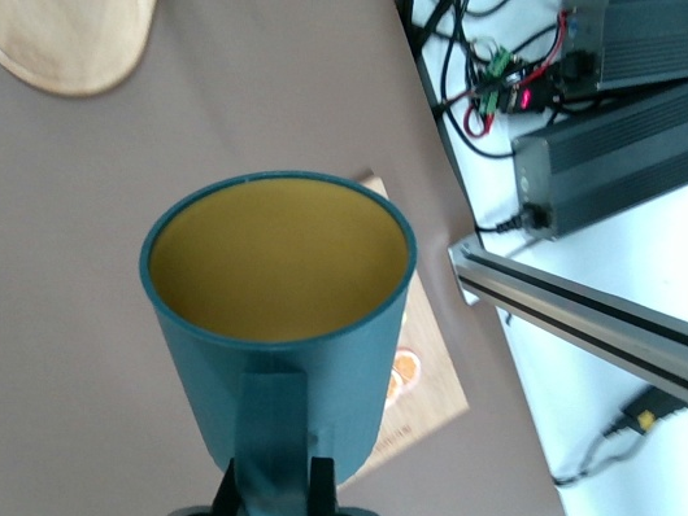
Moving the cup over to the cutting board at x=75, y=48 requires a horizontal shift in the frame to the left.
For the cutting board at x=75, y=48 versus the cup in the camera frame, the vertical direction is up.
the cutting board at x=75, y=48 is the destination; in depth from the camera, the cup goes farther
